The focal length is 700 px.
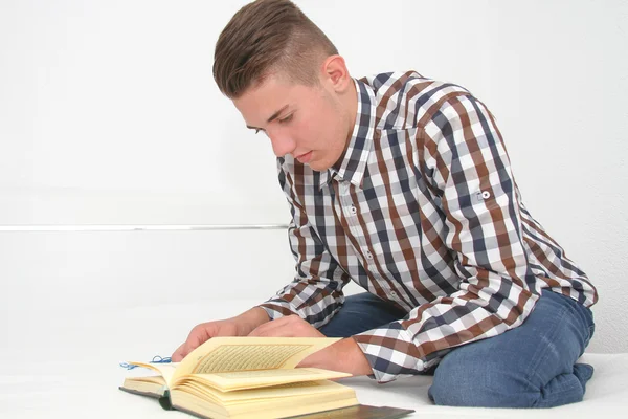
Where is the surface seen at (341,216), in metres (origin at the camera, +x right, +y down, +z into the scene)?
(0.05, 0.01, 1.35)

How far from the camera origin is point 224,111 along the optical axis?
7.98 ft

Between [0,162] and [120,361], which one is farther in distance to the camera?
[0,162]

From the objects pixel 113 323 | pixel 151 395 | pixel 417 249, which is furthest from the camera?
pixel 113 323

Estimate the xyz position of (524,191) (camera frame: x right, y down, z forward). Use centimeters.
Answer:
(64, -6, 213)

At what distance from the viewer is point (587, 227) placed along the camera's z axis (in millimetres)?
2002

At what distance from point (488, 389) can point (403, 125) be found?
0.47m

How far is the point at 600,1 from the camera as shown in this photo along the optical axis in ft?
6.34

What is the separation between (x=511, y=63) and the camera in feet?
7.09

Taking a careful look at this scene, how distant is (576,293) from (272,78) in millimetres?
671

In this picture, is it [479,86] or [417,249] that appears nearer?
[417,249]

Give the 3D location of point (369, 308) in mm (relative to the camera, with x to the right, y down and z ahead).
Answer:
(122, 216, 1528)

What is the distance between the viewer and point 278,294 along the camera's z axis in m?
1.45

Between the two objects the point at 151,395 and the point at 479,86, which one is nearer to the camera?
the point at 151,395

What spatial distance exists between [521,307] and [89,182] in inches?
61.5

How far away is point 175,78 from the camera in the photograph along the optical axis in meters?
2.37

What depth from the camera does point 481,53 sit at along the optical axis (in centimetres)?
223

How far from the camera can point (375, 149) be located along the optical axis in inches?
49.8

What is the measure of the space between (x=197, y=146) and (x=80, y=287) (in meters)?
0.60

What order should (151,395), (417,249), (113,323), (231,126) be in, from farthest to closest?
(231,126) → (113,323) → (417,249) → (151,395)

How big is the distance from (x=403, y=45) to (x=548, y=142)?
0.63 meters

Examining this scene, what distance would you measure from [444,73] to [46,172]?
1317mm

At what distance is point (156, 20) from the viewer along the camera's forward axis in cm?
235
